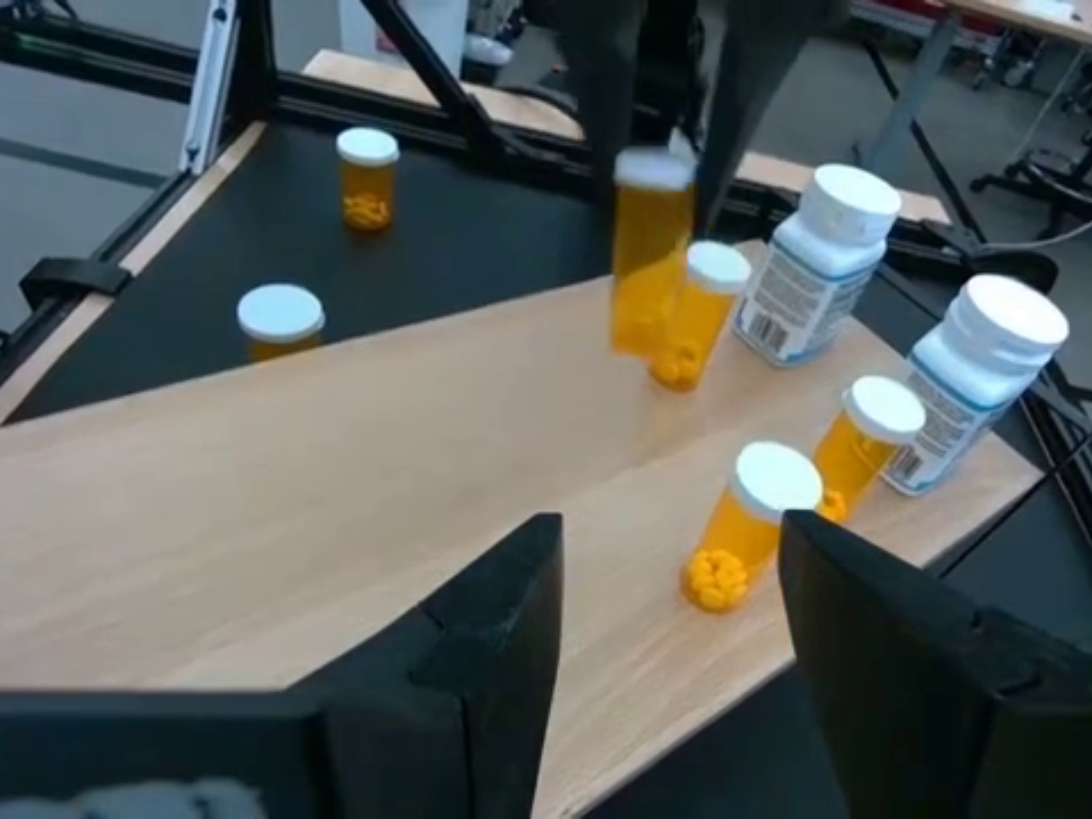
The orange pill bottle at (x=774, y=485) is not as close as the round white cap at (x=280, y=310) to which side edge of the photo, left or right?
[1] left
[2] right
[1] left
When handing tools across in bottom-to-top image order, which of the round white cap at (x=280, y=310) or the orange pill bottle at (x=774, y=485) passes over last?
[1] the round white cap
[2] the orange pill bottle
[1] the round white cap
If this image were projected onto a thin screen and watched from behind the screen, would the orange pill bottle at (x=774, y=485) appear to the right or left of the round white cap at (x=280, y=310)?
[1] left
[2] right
[1] left
